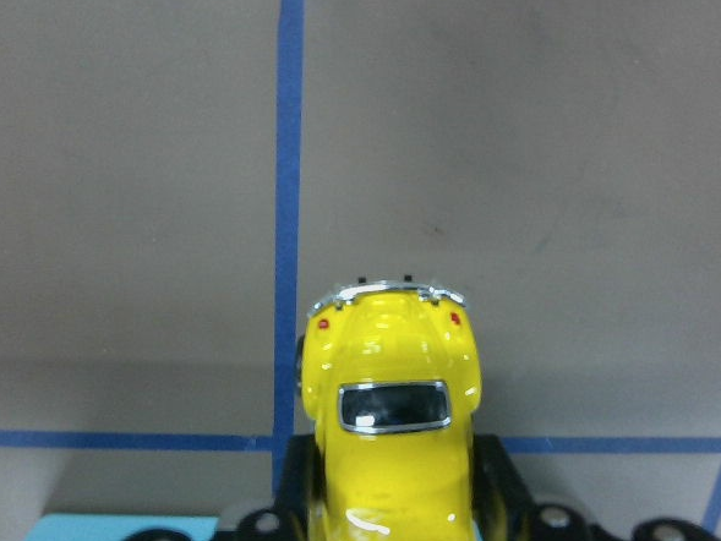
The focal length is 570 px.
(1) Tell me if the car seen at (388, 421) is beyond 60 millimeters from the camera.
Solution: Yes
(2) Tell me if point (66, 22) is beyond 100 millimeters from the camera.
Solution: Yes
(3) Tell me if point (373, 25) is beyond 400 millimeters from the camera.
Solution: No
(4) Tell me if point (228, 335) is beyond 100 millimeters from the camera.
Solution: Yes
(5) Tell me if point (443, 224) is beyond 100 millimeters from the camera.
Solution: Yes
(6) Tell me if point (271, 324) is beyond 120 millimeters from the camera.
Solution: Yes
